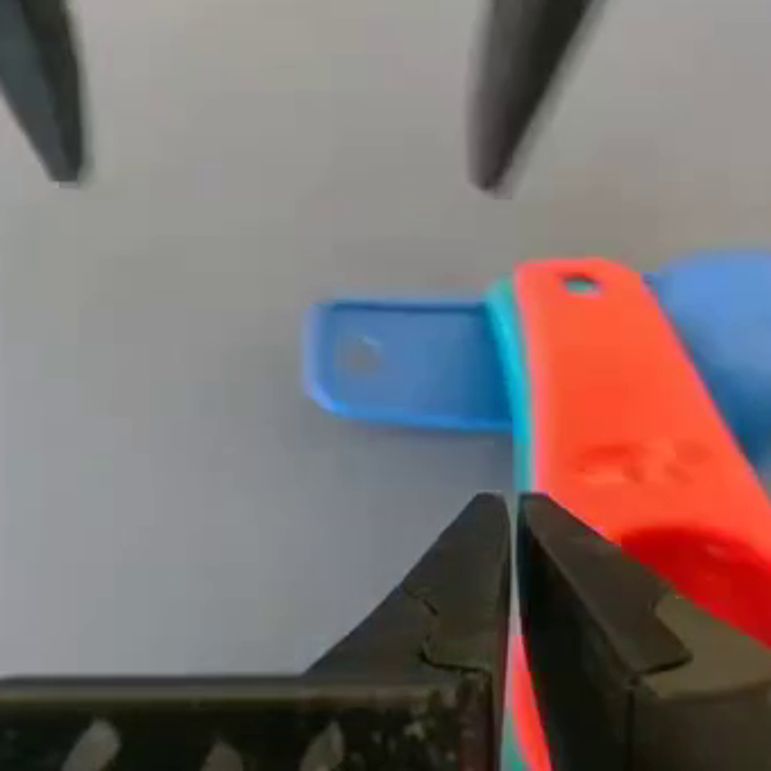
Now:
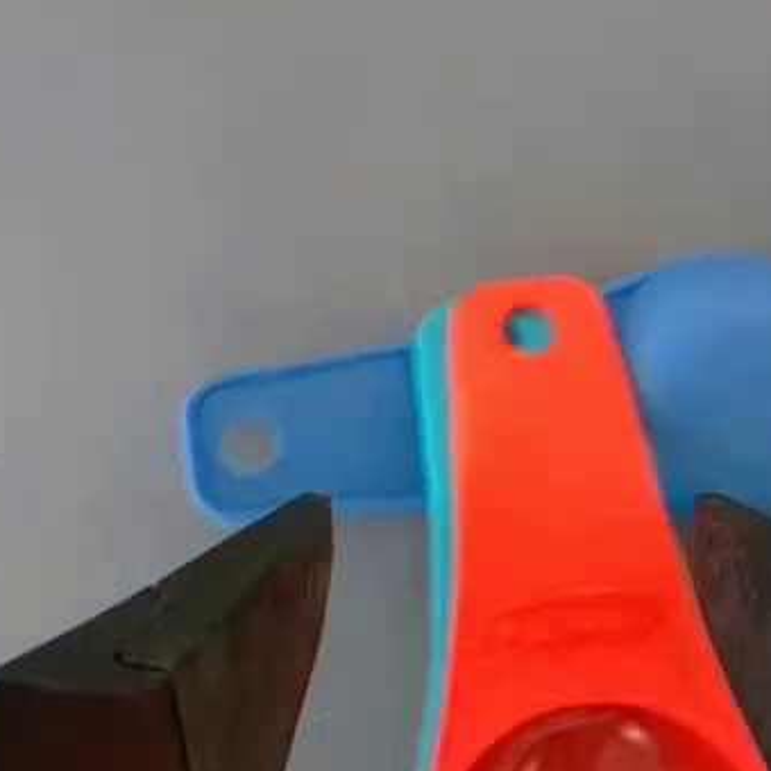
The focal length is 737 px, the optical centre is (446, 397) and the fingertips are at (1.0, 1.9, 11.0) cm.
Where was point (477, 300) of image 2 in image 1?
[539, 267]
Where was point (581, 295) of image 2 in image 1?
[624, 271]
